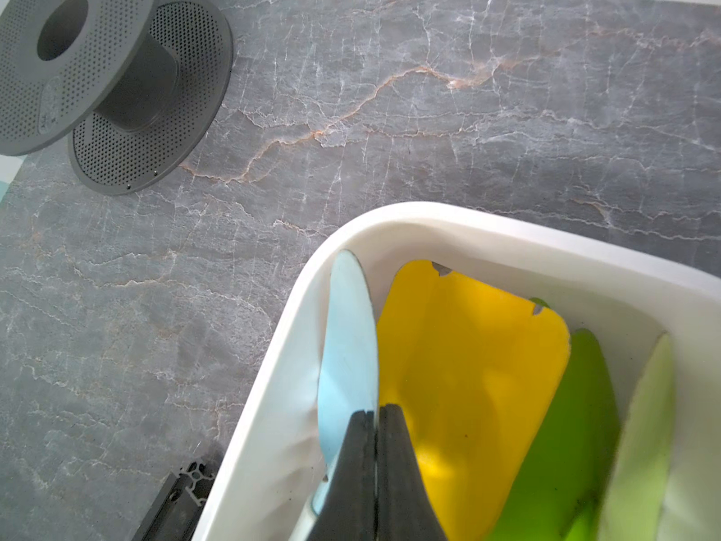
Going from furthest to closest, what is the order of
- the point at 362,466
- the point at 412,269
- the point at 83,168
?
1. the point at 83,168
2. the point at 412,269
3. the point at 362,466

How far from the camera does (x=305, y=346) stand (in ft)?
0.429

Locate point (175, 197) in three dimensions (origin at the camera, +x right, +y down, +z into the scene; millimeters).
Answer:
(-150, -56, 252)

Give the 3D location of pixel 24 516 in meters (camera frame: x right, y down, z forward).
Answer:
(-0.243, 0.167, 0.237)

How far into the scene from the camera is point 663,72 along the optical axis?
0.151 metres

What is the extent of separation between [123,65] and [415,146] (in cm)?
19.1

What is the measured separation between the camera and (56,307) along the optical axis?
0.273 meters

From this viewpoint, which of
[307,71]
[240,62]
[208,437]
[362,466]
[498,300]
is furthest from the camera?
[240,62]

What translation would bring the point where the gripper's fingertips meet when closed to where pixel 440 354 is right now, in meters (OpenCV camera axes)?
(0.026, -0.018, 0.021)

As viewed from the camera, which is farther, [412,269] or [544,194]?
[544,194]

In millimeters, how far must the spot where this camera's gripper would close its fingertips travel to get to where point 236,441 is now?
60

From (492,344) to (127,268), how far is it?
279mm

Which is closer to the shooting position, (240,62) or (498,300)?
(498,300)

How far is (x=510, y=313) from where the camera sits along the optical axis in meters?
0.107

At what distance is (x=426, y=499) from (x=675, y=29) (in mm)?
247

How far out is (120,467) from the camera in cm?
21.7

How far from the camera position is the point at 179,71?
278 mm

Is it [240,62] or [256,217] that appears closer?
[256,217]

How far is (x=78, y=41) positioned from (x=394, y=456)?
32.2 cm

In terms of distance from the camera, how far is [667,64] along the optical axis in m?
0.152

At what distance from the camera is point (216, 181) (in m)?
0.242

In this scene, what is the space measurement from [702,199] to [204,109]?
332 millimetres

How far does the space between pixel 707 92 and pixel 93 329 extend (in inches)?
16.73

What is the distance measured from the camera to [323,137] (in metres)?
0.216

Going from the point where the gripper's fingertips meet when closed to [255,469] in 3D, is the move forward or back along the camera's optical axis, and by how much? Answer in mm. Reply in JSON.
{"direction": "forward", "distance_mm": 32}

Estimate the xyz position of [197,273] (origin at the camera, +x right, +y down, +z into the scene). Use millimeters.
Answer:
(-119, 2, 229)

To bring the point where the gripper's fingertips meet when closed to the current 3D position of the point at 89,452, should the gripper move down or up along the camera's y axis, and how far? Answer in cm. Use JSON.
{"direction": "down", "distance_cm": 7.3}
